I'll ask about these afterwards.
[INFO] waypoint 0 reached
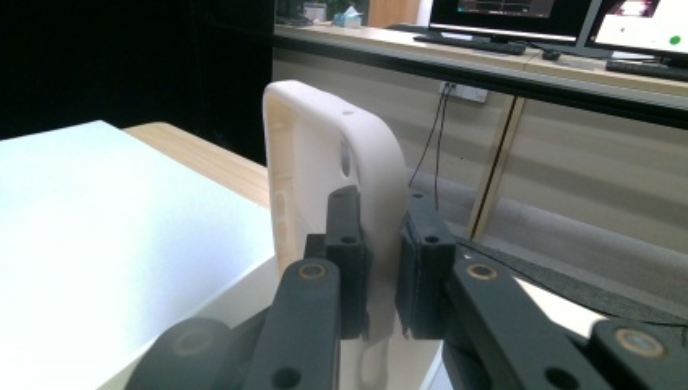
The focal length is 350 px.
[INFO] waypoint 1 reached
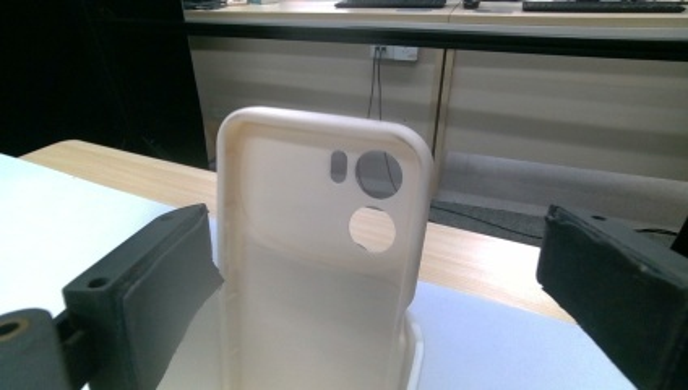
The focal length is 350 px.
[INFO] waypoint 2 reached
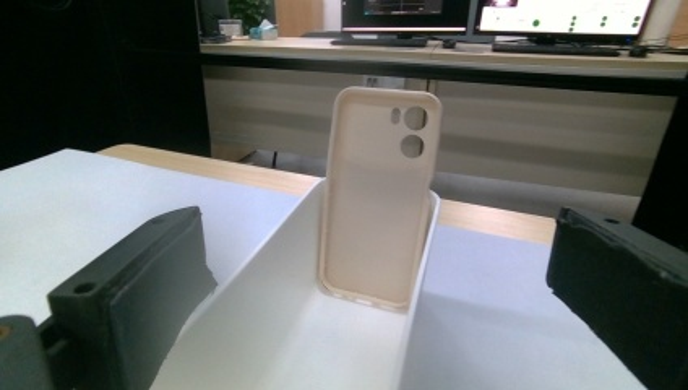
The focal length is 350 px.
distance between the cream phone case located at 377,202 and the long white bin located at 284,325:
11.6 centimeters
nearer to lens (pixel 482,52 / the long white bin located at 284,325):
the long white bin located at 284,325
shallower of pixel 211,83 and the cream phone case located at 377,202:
the cream phone case located at 377,202
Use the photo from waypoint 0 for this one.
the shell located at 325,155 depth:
13.0 centimeters
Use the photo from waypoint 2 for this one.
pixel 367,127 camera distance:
27.1 centimeters
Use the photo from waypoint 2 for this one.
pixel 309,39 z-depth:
188.1 centimeters
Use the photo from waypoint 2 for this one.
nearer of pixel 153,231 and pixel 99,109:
pixel 153,231
